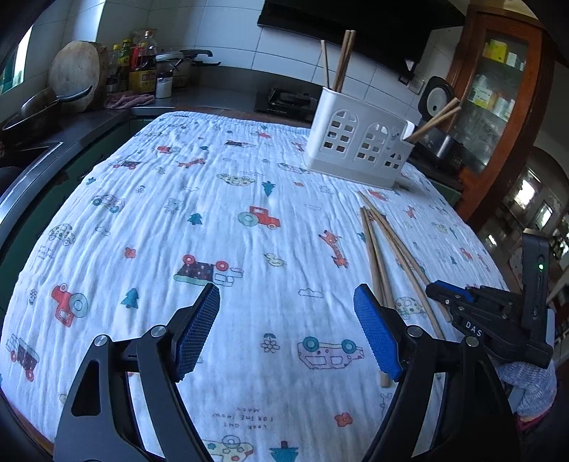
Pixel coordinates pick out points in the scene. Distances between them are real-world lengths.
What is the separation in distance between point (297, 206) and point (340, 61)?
222 millimetres

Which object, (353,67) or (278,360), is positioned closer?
(278,360)

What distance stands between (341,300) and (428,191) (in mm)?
483

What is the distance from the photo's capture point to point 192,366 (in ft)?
0.231

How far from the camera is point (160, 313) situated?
134 millimetres

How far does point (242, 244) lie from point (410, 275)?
0.193 metres

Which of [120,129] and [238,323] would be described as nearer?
[238,323]

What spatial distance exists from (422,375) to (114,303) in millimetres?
192

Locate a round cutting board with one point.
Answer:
(73, 73)

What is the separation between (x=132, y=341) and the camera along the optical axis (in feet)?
0.206

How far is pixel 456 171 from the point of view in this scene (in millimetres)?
923

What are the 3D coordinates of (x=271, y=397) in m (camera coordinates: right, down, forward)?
(-0.010, 0.110, 0.113)

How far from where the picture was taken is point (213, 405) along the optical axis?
99mm

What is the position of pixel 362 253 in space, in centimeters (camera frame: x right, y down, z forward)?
(8.6, 2.7, 24.0)

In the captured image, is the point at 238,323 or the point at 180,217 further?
the point at 180,217

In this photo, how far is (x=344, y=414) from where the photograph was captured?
110 millimetres

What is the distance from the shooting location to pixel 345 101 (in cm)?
28.3

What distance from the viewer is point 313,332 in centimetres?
15.8
